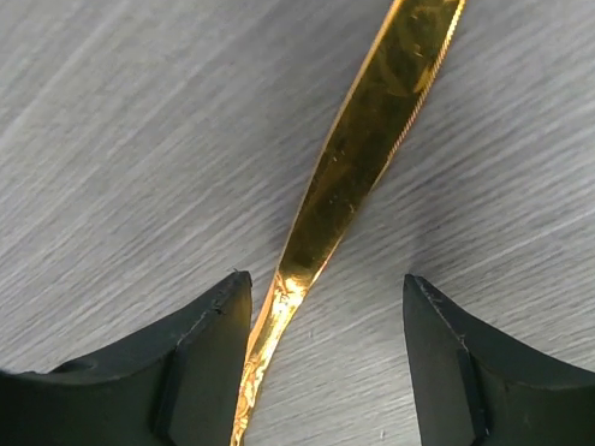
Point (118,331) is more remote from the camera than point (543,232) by 7.1 cm.
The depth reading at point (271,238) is 16.2 cm.
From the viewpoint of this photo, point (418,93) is 12.9 cm away.
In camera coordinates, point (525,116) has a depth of 12.2 cm.
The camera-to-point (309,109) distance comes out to 14.2 cm.
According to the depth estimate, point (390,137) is 13.6 cm from the camera.
